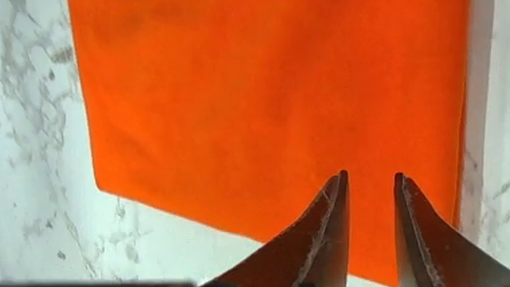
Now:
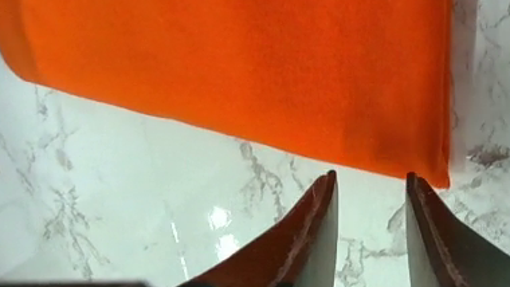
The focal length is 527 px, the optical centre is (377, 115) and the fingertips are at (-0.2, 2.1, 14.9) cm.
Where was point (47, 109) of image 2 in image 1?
[125, 213]
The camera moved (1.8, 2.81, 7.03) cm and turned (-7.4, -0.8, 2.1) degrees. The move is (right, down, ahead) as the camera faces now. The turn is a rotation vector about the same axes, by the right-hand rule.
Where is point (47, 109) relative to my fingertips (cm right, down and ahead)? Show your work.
Same point in image 1: (125, 213)
Lens distortion: small
Without the rotation = (125, 213) rotated by (7.4, 0.8, -2.1) degrees = (140, 152)
Disparity in x = 140 - 47 = 93 px
Pixels from centre = 140 - 377 = -237 px
Depth = (focal length * move right - pixels from centre * move ahead) / disparity = (527 * 1.8 - (-237) * 7.03) / 93 = (948.6 - (-1666.11)) / 93 = 2614.71 / 93 = 28.1 cm
Right of the camera ~ -17.8 cm
Down from the camera ~ -0.3 cm
From the fingertips = (right, down, depth) - fingertips = (-17.8, -0.3, 28.1) - (-0.2, 2.1, 14.9) = (-17.6, -2.4, 13.2) cm
If I closed now, would that point be between the fingertips? no
